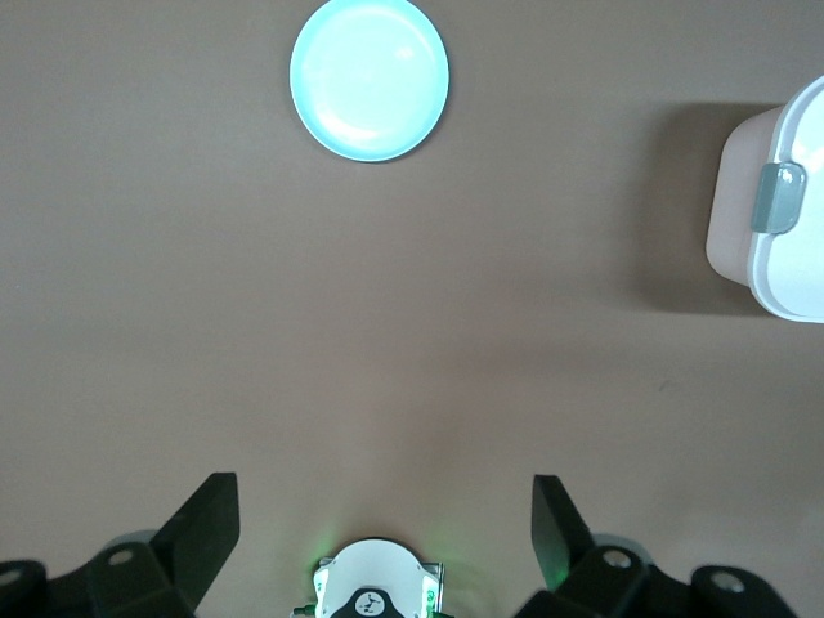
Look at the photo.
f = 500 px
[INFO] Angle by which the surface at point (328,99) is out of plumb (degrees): 86 degrees
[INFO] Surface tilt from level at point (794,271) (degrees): 2 degrees
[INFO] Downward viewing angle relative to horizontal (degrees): 77 degrees
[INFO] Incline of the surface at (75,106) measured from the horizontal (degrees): 0 degrees
